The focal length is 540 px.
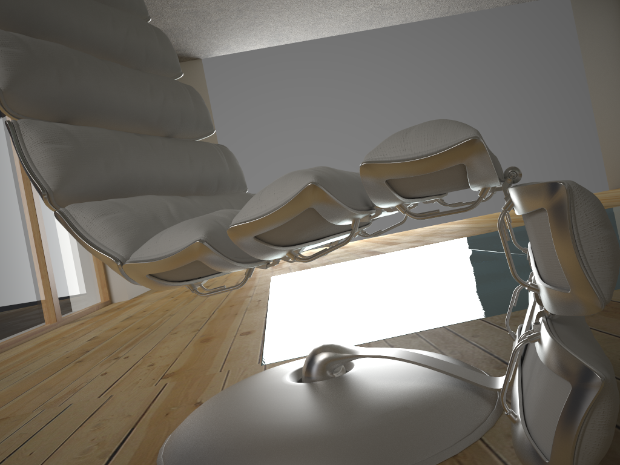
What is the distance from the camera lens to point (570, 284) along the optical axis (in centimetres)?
49

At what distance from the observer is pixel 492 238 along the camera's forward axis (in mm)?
3304

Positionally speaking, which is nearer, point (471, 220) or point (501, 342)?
point (501, 342)

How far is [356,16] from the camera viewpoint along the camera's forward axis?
233 inches

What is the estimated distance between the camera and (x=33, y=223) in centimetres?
309

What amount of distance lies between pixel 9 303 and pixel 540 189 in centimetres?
278

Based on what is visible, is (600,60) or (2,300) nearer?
(2,300)

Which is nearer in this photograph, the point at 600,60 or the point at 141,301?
the point at 141,301

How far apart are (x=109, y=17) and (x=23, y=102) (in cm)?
34

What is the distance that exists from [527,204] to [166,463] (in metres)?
0.60

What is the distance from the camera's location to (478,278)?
74.8 inches

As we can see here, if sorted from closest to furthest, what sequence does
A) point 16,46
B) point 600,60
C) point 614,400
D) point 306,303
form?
point 614,400, point 16,46, point 306,303, point 600,60

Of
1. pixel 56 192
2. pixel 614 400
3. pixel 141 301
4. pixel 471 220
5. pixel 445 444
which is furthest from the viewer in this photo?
pixel 471 220

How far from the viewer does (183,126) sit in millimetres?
1123

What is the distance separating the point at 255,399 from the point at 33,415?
70cm

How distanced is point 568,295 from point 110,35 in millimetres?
909

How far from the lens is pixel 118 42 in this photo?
1.04m

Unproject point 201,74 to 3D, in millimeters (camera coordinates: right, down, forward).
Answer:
(-1274, -1660, 6290)

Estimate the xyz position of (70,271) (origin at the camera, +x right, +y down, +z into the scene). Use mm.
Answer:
(-1555, 358, 3486)

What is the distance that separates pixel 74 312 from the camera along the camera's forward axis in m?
3.42

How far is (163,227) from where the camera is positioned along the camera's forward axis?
29.3 inches

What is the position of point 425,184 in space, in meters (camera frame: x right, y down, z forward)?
(0.12, -0.03, 0.56)

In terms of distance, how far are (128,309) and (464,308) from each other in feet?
8.08
